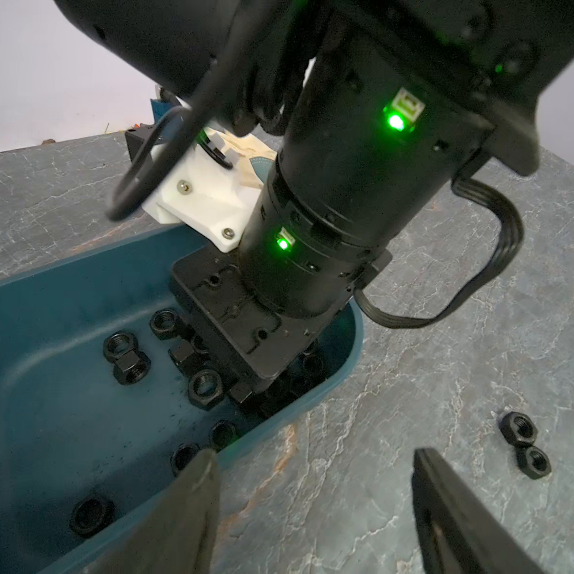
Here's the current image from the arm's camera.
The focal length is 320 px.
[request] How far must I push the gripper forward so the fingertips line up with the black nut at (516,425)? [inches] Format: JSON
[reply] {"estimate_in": 4.5}
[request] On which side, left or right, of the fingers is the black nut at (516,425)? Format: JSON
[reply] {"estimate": "right"}
